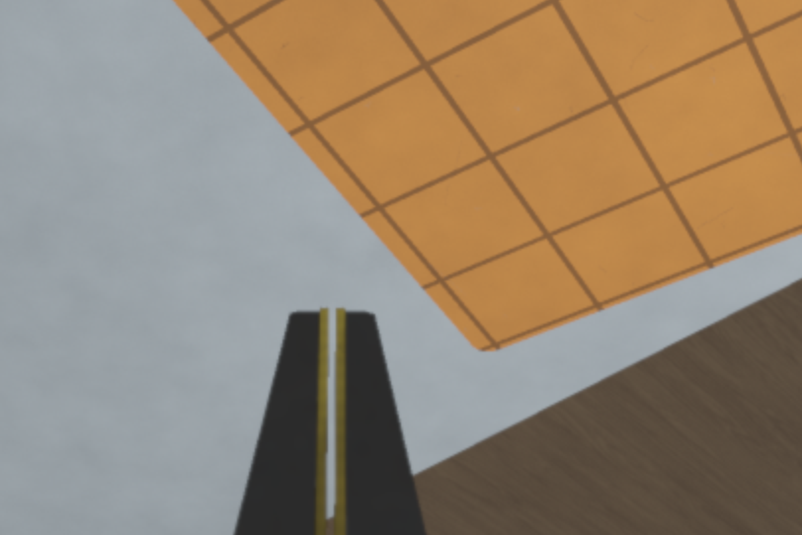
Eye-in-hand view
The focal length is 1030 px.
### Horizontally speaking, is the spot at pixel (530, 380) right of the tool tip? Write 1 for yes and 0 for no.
1

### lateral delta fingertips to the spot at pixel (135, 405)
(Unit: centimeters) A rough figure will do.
left 10

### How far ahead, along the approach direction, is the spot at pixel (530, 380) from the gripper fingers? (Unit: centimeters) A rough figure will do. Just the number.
21

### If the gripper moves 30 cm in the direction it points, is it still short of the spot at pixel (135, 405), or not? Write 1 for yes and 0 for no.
0

